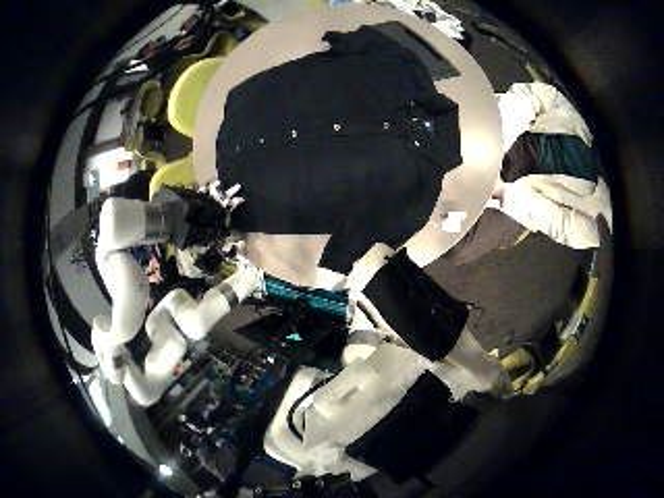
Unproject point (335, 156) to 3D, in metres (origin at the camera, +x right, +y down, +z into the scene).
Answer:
(0.016, -0.175, 0.284)

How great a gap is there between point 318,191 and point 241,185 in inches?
9.15

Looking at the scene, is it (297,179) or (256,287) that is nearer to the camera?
(297,179)

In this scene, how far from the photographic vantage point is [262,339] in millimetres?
417

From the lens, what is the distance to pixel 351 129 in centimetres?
25.3

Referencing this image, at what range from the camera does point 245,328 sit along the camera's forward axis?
0.457m

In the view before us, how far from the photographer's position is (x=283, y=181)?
13.39 inches

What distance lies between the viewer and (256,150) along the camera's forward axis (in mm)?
330

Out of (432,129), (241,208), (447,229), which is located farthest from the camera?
(241,208)

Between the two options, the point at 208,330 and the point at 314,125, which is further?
the point at 208,330

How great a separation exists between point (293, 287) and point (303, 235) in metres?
0.239

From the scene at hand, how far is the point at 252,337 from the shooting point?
0.415 meters

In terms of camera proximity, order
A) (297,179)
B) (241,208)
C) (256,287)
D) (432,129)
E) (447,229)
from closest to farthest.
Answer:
(432,129) → (447,229) → (297,179) → (241,208) → (256,287)

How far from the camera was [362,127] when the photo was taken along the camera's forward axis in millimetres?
245

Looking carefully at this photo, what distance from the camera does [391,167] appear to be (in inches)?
10.14

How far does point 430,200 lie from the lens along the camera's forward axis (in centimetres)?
24.9

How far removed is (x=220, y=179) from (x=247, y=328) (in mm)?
496

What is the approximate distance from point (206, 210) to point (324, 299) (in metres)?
0.419

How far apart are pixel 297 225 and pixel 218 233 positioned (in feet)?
0.610

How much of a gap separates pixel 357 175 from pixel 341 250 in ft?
0.507

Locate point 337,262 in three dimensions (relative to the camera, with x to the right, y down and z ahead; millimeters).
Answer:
(22, 37, 331)

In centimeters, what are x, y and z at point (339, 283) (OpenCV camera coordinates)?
(3.1, 9.6, 38.5)
